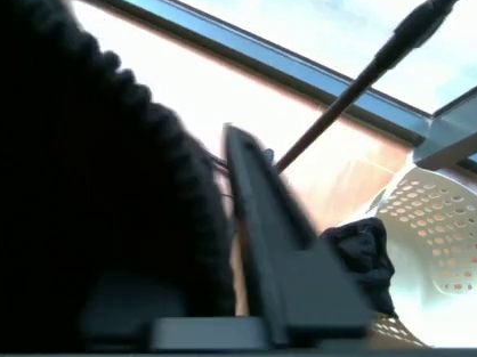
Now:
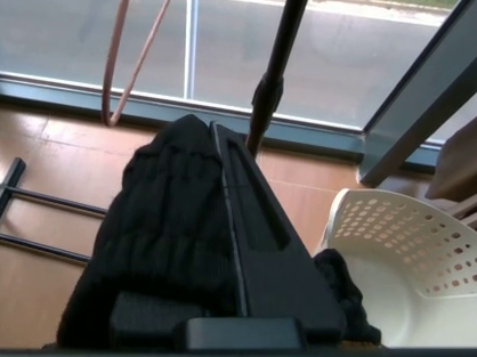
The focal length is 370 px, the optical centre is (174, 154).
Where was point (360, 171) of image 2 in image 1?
[414, 155]
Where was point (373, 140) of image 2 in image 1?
[441, 128]
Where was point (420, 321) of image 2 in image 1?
[430, 310]
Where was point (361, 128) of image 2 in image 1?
[431, 111]
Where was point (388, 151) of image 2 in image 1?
[454, 142]
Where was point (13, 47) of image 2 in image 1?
out of view
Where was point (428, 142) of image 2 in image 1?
out of view
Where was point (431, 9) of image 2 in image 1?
out of view
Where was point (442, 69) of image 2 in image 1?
out of view
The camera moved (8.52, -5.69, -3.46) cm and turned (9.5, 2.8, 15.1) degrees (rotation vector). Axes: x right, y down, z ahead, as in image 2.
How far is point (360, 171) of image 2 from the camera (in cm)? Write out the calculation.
Same point in image 1: (414, 155)
Lens distortion: small
Corrected for the turn = (414, 155) rotated by (-9.5, -2.8, -15.1) degrees = (389, 156)
Parallax in x = 389 - 360 = 29 px
Pixels from centre = 389 - 174 = 215 px
Depth = (focal length · move right - pixels from centre · move ahead) / parallax = (370 · 8.52 - 215 · (-3.46)) / 29 = (3152.4 - (-743.9)) / 29 = 3896.3 / 29 = 134.4 cm
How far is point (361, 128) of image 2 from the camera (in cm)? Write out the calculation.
Same point in image 1: (431, 111)
Lens distortion: small
Corrected for the turn = (431, 111) rotated by (-9.5, -2.8, -15.1) degrees = (390, 112)
Parallax in x = 390 - 361 = 29 px
Pixels from centre = 390 - 174 = 216 px
Depth = (focal length · move right - pixels from centre · move ahead) / parallax = (370 · 8.52 - 216 · (-3.46)) / 29 = (3152.4 - (-747.36)) / 29 = 3899.76 / 29 = 134.5 cm
